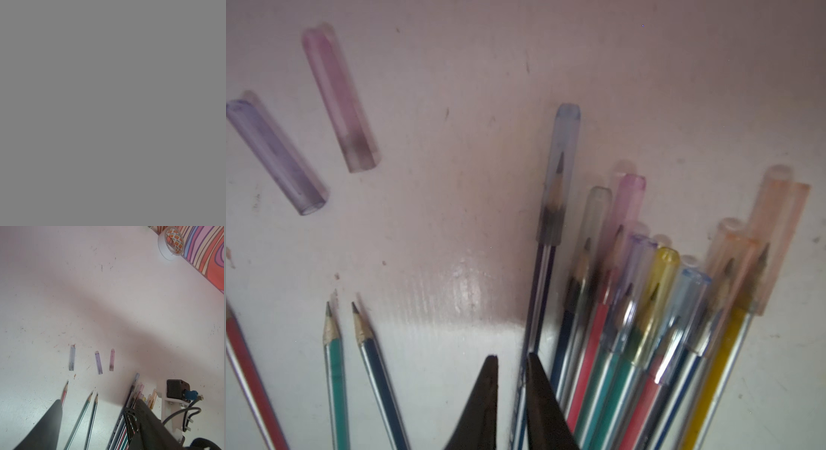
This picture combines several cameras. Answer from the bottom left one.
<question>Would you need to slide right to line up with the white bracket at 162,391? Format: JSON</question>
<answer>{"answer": true}</answer>
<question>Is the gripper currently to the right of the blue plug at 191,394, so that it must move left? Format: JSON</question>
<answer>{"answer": false}</answer>
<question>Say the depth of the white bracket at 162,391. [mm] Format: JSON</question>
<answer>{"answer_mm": 235}</answer>
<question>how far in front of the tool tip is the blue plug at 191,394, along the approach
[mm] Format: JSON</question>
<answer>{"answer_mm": 83}</answer>
